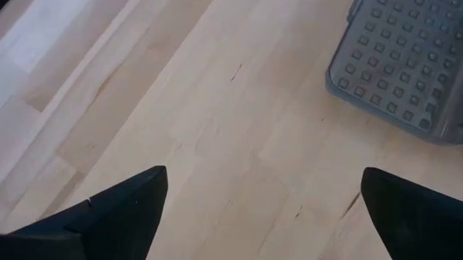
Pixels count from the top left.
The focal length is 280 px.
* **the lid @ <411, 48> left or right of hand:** Right
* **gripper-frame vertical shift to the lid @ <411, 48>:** Up by 0.043 m
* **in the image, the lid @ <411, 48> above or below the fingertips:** Above
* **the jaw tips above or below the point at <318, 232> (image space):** Above
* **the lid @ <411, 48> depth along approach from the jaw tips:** 0.198 m
